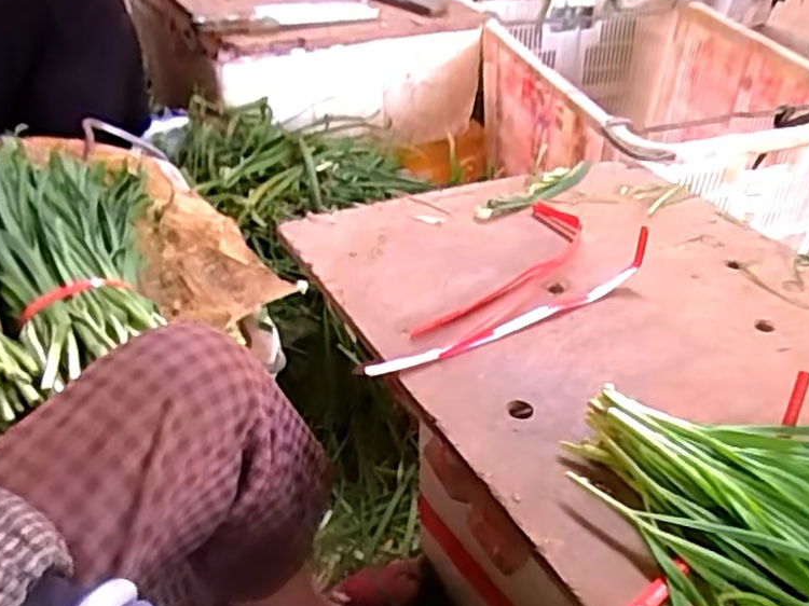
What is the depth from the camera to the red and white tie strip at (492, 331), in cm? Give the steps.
Edges: (370, 379), (647, 240)
Physical size parallel to the image plane ≈ 29.3 cm
Size in pixels = √((647 - 370)² + (379 - 240)²) = 310 px
Focal length ≈ 750 px
Depth = focal length · physical size / size in pixels = 750 · 29.3 / 310 = 70.9 cm
